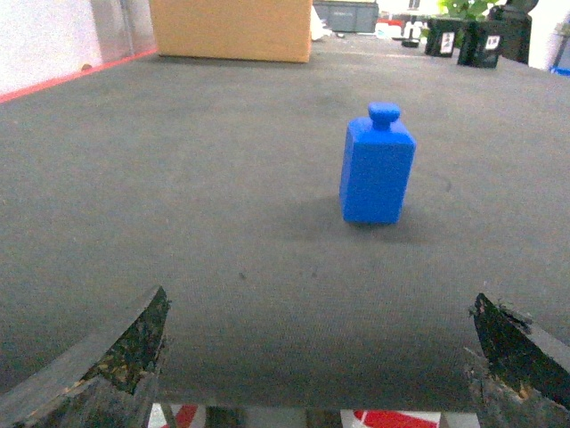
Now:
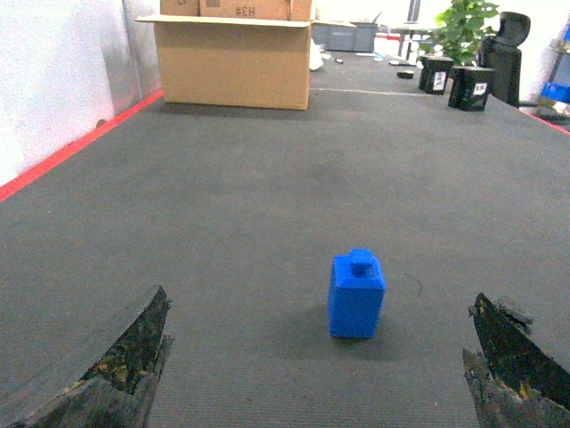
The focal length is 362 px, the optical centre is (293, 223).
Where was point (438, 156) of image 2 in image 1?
[452, 95]
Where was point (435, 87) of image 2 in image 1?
[442, 50]
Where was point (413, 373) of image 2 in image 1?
[451, 254]
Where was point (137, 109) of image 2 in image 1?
[127, 59]
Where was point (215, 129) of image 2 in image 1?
[209, 72]
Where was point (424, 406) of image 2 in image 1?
[469, 284]
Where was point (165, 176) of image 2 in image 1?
[152, 102]
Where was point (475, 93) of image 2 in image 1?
[487, 47]
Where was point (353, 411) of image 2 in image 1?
[378, 288]
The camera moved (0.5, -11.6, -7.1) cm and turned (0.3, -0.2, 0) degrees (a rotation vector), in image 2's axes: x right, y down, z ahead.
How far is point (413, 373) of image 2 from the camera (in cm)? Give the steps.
Same point in image 1: (451, 254)
Lens distortion: small
Without the rotation = (451, 254) rotated by (-0.3, 0.2, 0) degrees = (453, 256)
Shift in y = 256 - 373 = -117 px
Pixels from centre = 256 - 223 = 33 px
Depth = (focal length · move down - pixels from centre · move ahead) / shift = (362 · (-11.6) - 33 · (-7.1)) / (-117) = (-4199.2 - (-234.3)) / (-117) = -3964.9 / (-117) = 33.9 cm
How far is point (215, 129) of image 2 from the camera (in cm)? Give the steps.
Same point in image 1: (209, 72)
Lens distortion: small
Without the rotation = (209, 72) rotated by (-0.3, 0.2, 0) degrees = (211, 74)
Shift in y = 74 - 129 = -55 px
Pixels from centre = 74 - 223 = -149 px
Depth = (focal length · move down - pixels from centre · move ahead) / shift = (362 · (-11.6) - (-149) · (-7.1)) / (-55) = (-4199.2 - 1057.9) / (-55) = -5257.1 / (-55) = 95.6 cm
